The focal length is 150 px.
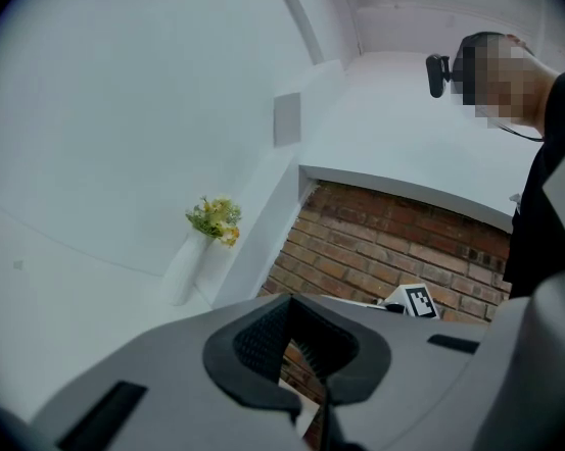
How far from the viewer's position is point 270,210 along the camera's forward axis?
591mm

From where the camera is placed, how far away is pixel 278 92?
22.71 inches

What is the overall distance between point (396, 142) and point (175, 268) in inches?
34.02

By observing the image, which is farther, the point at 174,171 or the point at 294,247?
the point at 294,247

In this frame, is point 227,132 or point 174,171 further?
point 227,132

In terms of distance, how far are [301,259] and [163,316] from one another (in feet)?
1.661

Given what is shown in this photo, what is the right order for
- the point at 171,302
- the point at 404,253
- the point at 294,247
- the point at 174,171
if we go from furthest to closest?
the point at 294,247 > the point at 404,253 > the point at 174,171 > the point at 171,302

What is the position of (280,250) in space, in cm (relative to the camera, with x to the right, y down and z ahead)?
(-1.0, 11.2, 68.6)

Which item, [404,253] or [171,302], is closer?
[171,302]

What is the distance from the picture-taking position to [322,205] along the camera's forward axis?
26.91 inches

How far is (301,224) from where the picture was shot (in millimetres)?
692

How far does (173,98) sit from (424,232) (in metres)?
0.939

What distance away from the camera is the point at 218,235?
0.403 meters

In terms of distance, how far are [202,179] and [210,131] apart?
0.549 feet

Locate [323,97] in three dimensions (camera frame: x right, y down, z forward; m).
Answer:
(0.193, -0.628, 0.606)

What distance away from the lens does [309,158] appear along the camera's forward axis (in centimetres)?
62.3

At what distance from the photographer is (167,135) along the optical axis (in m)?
0.354

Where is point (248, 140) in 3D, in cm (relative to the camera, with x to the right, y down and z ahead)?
(-14.0, -34.7, 57.7)

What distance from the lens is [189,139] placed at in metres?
0.410

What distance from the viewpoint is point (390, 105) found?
535mm

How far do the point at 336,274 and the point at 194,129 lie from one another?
2.291 ft

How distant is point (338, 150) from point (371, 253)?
0.428 meters

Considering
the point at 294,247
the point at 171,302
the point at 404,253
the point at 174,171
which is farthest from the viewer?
the point at 294,247
